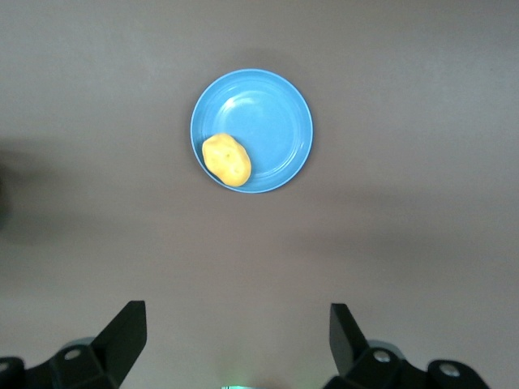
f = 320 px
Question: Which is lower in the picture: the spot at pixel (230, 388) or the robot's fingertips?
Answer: the spot at pixel (230, 388)

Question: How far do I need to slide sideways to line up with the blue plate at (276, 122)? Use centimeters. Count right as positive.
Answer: +3.9

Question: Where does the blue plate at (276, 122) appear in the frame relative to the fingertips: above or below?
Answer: above

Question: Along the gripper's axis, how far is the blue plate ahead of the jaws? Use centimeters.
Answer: 38.0

